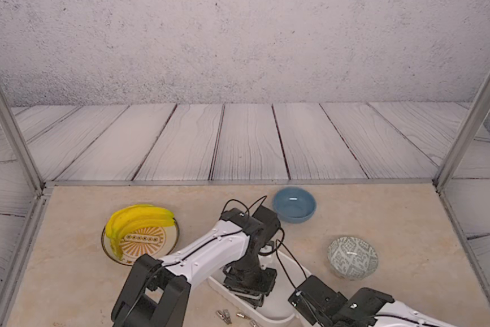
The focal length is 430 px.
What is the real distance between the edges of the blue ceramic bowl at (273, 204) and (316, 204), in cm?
11.5
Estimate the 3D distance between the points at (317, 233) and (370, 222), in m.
0.152
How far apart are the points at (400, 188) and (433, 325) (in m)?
0.776
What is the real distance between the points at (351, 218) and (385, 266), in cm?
16.6
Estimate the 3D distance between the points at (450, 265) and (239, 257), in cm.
61.7
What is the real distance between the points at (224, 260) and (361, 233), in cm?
55.6
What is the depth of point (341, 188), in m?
1.226
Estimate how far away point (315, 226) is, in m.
1.139
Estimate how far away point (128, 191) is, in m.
1.225
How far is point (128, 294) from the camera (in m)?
0.622
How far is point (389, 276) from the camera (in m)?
1.031
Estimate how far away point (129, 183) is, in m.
1.263
